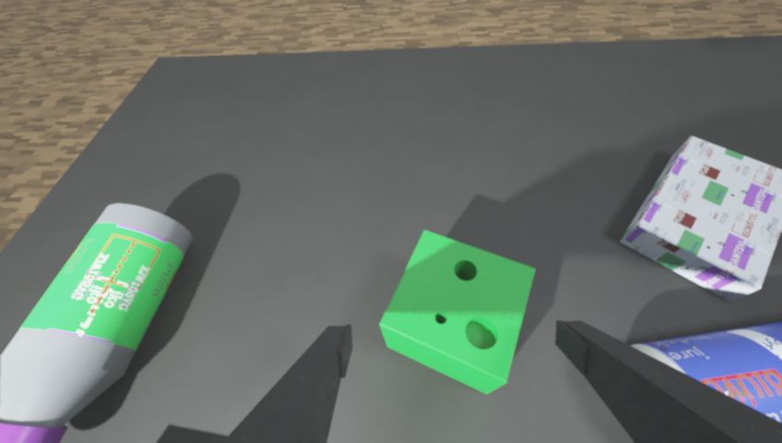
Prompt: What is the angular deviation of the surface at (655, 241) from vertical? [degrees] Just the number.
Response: 1

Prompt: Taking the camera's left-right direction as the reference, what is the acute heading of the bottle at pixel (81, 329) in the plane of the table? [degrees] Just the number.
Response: 84

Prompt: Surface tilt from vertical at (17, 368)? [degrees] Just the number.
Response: 61

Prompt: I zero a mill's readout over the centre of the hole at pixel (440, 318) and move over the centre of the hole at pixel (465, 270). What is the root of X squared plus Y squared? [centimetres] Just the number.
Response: 3

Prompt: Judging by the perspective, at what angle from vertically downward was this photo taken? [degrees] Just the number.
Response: 33

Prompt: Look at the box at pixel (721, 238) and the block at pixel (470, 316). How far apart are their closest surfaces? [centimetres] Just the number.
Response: 9

